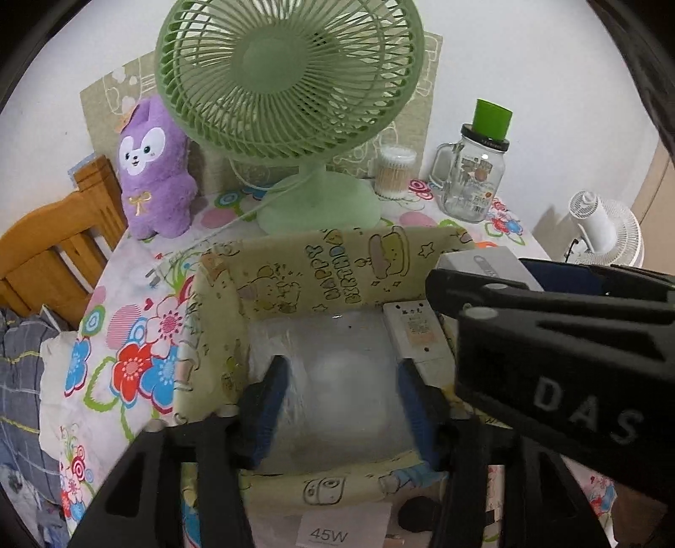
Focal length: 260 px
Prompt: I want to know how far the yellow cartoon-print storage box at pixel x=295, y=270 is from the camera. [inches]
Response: Approximately 7.2 in

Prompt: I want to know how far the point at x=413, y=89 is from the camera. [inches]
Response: Approximately 6.0 in

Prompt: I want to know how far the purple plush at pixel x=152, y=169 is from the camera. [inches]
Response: Approximately 9.6 in

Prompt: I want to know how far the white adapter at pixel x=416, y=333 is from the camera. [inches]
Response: Approximately 8.0 in

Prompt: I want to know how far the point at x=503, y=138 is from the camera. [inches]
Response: Approximately 9.8 in

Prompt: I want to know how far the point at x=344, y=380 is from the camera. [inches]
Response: Approximately 7.8 in

